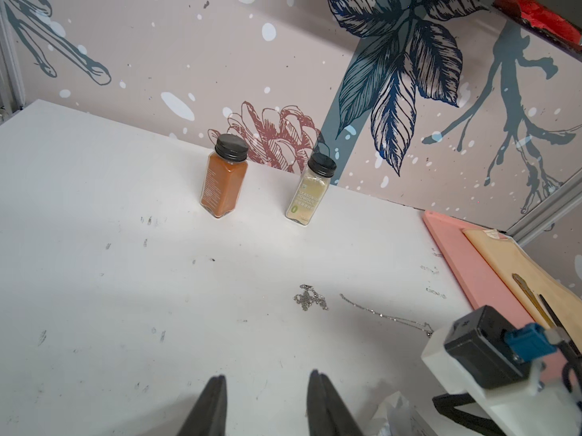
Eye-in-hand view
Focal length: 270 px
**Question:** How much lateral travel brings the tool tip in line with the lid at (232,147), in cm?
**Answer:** 4.4 cm left

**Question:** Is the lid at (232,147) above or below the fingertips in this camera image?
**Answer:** above

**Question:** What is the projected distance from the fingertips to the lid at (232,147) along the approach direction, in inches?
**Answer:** 11.6 in

